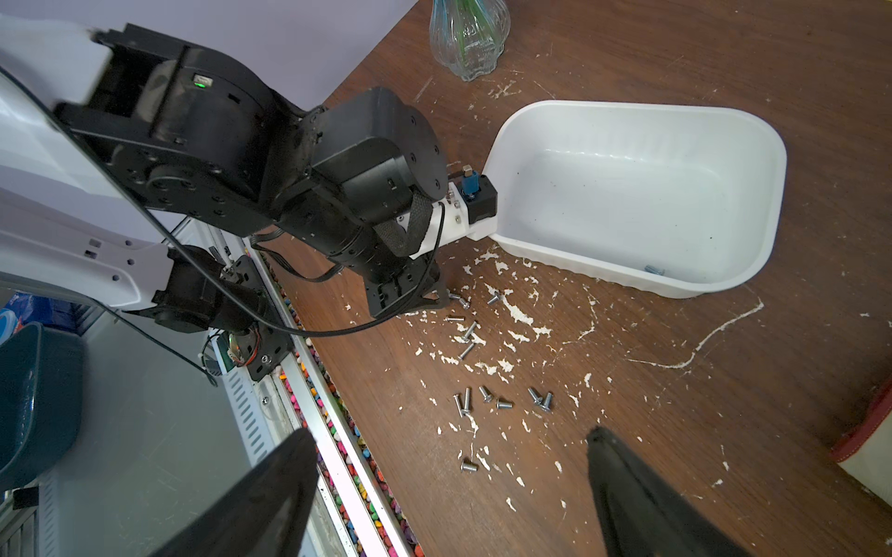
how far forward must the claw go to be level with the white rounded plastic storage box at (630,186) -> 11.1 inches.
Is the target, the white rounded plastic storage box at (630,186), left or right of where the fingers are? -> Right.
